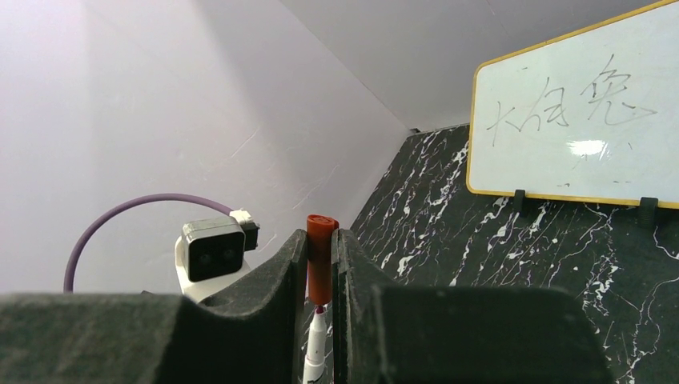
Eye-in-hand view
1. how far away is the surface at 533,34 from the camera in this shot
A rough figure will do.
~54 centimeters
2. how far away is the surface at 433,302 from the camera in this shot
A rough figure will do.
~3 centimeters
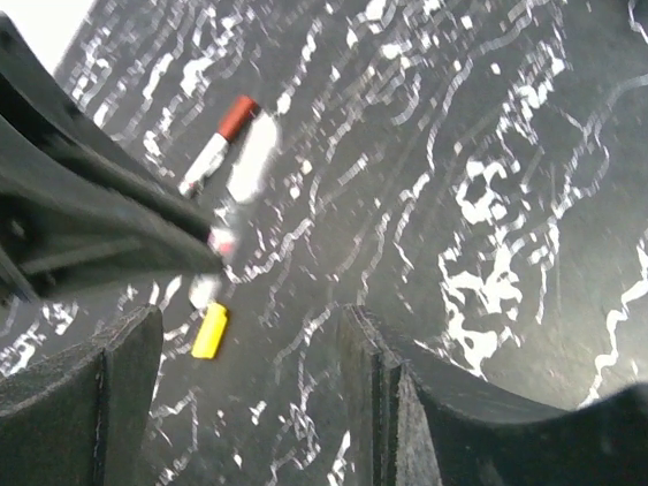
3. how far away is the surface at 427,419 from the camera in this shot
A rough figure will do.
~7 centimeters
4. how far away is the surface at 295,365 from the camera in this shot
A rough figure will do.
~34 centimeters
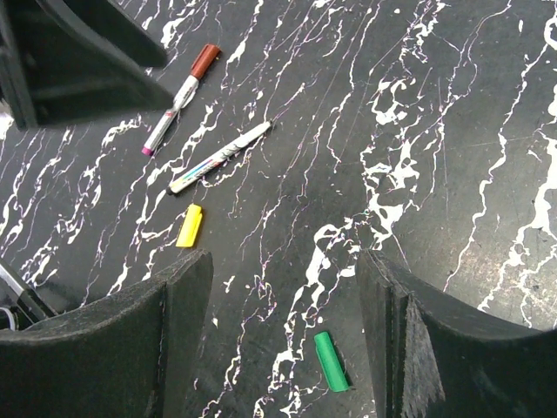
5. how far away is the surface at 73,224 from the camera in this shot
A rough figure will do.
~46 centimeters
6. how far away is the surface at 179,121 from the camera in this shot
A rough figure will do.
~42 centimeters
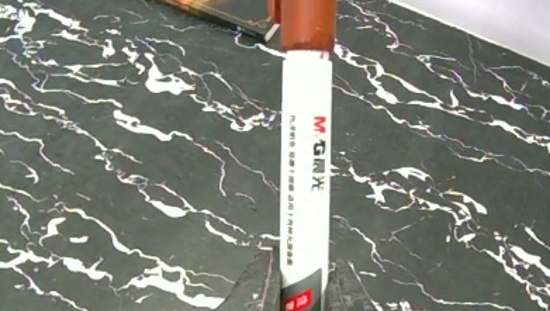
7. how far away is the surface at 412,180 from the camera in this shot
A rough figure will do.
~48 centimeters
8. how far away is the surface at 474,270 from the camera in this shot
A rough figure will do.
~43 centimeters
